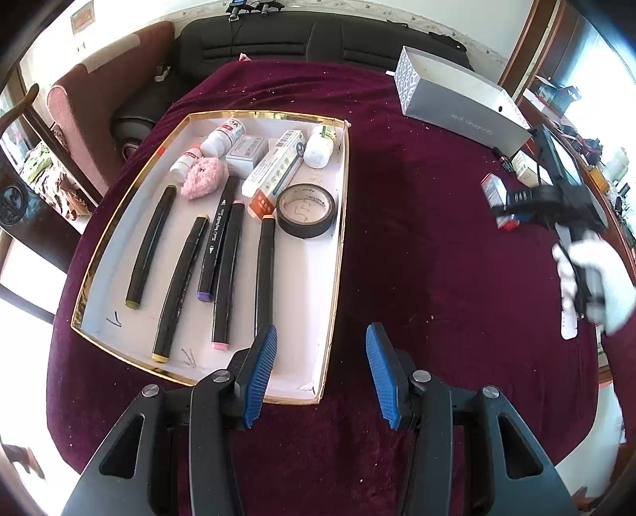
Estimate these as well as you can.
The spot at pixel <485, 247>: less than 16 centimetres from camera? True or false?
false
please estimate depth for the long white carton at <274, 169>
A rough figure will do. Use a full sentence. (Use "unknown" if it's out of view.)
Along the camera's viewing axis, the long white carton at <274, 169> is 24 centimetres out.
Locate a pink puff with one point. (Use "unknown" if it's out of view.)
<203, 177>
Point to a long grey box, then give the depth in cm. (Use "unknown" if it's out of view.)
<457, 107>, 32 centimetres
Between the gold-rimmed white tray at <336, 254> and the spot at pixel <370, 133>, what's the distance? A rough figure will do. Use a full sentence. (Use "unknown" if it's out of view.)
The vector from the gold-rimmed white tray at <336, 254> to the spot at pixel <370, 133> has a length of 25 centimetres.
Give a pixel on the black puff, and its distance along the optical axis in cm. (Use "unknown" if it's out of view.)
unknown
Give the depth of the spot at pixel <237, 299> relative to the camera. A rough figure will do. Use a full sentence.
The spot at pixel <237, 299> sits 20 centimetres from the camera.
